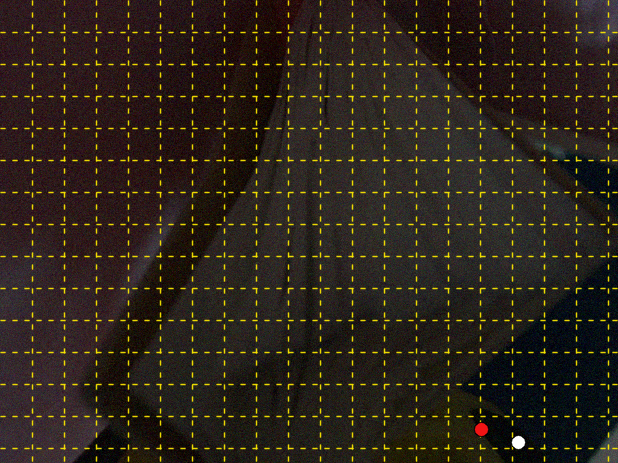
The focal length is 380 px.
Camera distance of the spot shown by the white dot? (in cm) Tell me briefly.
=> Depth: 5.7 cm.
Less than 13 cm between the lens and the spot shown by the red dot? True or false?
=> true
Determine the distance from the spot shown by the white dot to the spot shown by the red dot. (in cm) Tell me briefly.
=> Close to 0.6 cm.
